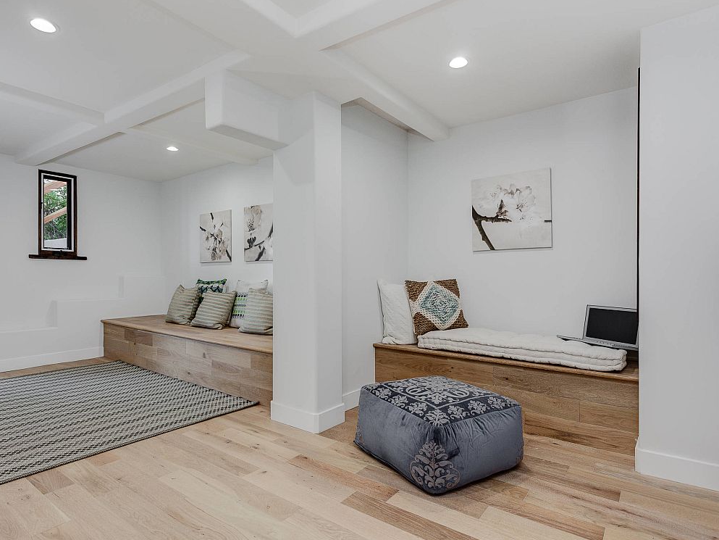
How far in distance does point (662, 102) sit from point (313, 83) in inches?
73.0

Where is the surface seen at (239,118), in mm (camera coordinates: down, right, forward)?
(-904, -722, 2629)

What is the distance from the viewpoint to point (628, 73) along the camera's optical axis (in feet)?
9.29

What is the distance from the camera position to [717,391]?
2134 millimetres

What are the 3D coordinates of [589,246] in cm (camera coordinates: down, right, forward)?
(-17, 161, 321)

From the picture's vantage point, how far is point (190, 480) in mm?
2134

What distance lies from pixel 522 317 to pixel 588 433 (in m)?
1.03

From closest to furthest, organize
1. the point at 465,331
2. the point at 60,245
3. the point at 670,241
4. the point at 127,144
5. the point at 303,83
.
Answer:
the point at 670,241, the point at 303,83, the point at 465,331, the point at 127,144, the point at 60,245

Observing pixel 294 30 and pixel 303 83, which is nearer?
pixel 294 30

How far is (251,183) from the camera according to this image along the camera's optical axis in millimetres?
4877

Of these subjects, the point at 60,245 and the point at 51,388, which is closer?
the point at 51,388

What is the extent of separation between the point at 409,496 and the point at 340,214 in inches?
70.1

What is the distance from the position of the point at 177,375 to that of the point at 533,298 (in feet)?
10.6

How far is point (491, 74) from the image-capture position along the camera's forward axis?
9.24 feet

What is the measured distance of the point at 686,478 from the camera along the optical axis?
218 cm

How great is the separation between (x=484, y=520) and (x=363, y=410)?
863 mm

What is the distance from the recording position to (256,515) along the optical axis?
72.3 inches

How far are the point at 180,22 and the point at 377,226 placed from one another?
1.95m

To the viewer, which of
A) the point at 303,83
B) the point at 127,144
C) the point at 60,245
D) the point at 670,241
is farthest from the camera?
the point at 60,245

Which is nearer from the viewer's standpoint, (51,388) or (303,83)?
(303,83)

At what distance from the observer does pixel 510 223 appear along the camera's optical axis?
3495mm

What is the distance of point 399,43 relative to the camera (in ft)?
7.98

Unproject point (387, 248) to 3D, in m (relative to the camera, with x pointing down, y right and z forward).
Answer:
(-0.18, 0.23, 3.72)
